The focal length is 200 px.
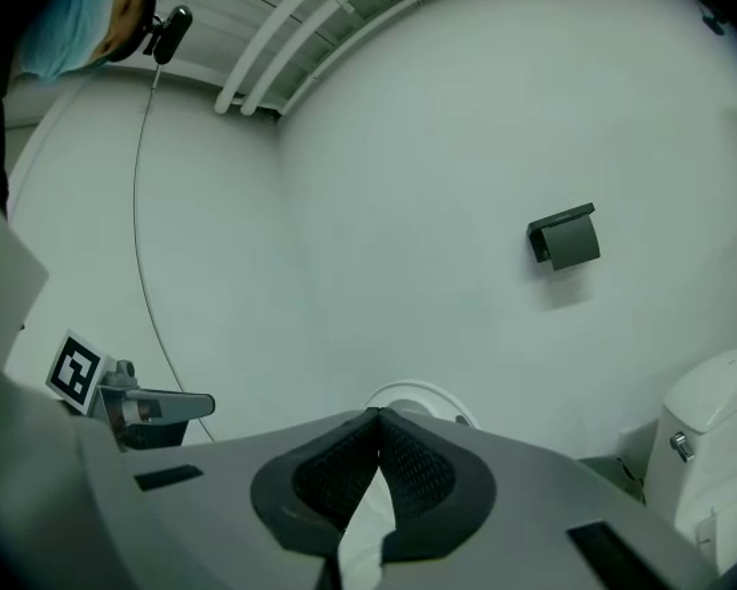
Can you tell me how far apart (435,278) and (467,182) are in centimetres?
34.6

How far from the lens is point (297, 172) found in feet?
3.787

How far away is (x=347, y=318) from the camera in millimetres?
968

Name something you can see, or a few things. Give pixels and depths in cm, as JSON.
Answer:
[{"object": "lid", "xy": [415, 395], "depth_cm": 41.4}]

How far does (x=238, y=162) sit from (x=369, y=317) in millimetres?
1215

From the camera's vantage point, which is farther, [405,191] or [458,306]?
[405,191]

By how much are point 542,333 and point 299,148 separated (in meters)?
1.576

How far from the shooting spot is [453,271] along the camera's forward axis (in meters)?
0.646

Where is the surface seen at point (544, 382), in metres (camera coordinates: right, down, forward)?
(0.549, 0.267, 0.471)

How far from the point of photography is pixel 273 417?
76.7cm

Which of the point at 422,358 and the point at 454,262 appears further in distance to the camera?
the point at 422,358

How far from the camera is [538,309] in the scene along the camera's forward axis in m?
0.485

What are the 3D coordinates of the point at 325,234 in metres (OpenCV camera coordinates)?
(-0.225, -0.316, 1.024)

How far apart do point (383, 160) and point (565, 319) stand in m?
0.877

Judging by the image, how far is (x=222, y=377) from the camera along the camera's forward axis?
0.675m

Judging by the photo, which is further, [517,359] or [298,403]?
[298,403]

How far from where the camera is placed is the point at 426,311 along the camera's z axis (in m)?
0.718

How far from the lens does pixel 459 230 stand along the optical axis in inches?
24.36
